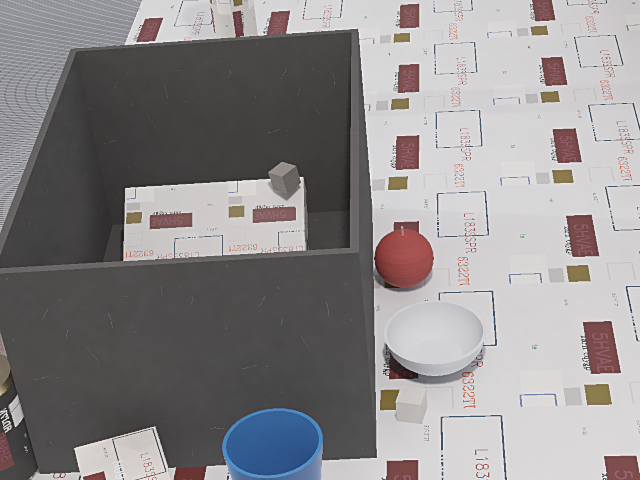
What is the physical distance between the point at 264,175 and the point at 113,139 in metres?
0.168

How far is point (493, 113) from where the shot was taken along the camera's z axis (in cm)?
167.0

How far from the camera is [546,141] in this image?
1.604 meters

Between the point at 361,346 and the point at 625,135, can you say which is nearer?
the point at 361,346

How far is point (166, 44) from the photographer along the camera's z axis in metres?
1.404

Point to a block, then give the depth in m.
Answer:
(411,404), 1.211 m

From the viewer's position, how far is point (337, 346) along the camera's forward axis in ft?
3.676

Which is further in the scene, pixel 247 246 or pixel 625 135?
pixel 625 135

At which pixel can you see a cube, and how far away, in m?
(284, 177), 1.385 m

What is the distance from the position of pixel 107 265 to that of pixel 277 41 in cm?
40.7

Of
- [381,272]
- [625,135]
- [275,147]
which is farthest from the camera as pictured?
[625,135]

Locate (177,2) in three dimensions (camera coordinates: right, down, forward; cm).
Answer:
(-21.2, -35.3, 202.5)

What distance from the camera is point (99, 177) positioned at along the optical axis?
1480 millimetres

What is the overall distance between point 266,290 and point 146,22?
978mm

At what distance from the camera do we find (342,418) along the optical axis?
116.5 centimetres

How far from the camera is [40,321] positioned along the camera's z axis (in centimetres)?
111.2

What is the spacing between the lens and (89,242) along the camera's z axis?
1.417 meters

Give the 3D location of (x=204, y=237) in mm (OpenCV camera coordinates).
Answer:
(-119, -3, 1402)

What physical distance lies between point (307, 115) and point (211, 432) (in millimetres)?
410
